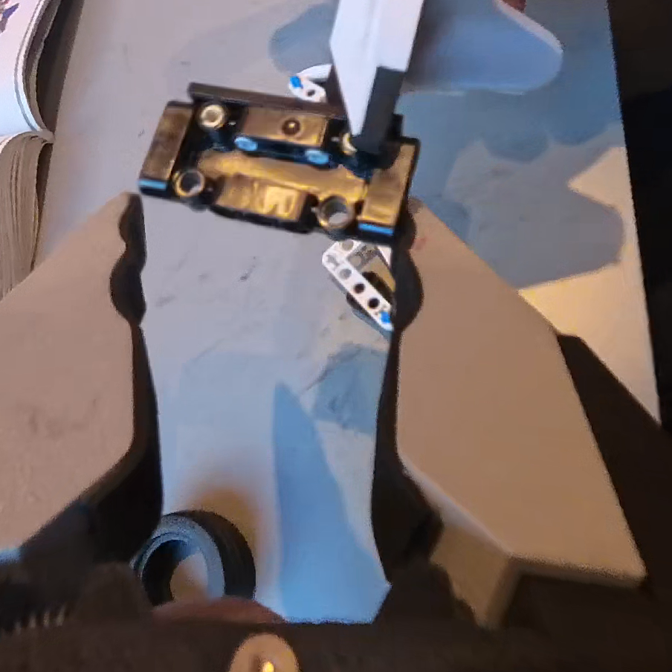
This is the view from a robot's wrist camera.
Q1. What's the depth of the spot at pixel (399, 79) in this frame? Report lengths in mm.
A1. About 110 mm.

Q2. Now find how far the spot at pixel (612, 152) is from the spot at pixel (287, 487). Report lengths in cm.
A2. About 16.8 cm.

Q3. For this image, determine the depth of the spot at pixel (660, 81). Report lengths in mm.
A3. About 310 mm.

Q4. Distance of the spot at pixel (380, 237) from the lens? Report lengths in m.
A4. About 0.119 m.

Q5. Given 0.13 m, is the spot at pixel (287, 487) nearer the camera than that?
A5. No.

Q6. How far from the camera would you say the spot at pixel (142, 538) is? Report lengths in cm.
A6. About 7.9 cm.

